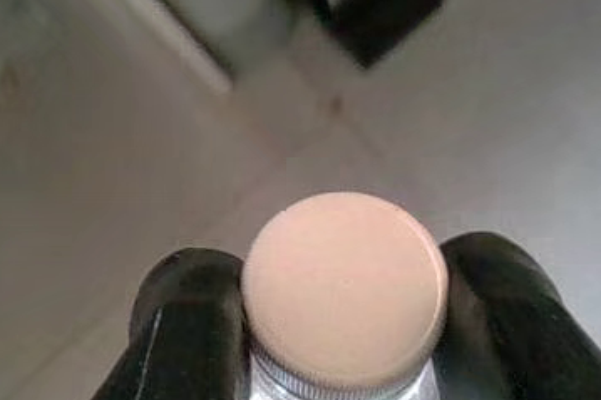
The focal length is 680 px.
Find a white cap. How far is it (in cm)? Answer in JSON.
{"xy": [344, 275], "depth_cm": 8.6}
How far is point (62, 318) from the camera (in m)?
0.83
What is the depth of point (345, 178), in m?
0.74
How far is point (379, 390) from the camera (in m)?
0.08
